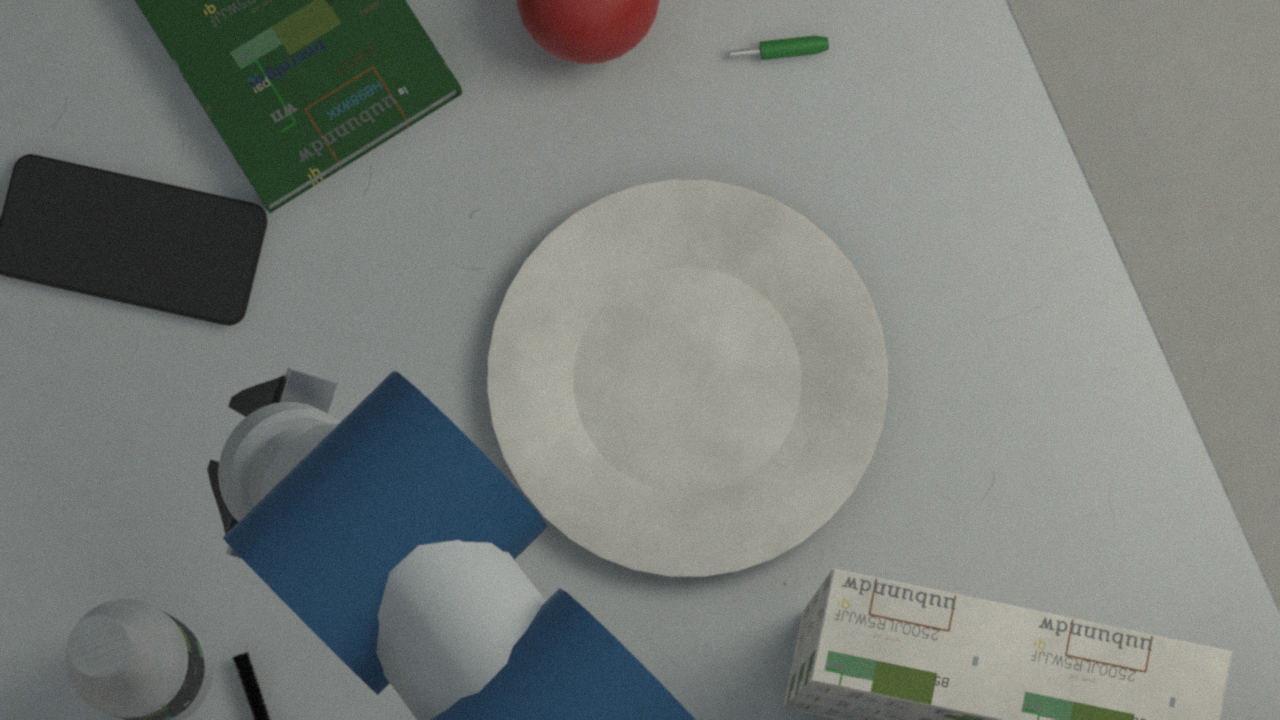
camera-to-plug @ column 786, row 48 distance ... 2.03 m
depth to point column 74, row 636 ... 1.76 m
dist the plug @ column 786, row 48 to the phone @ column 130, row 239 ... 0.38 m
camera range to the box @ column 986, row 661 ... 1.70 m
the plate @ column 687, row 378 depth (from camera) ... 2.01 m
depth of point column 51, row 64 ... 2.03 m
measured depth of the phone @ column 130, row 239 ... 2.01 m
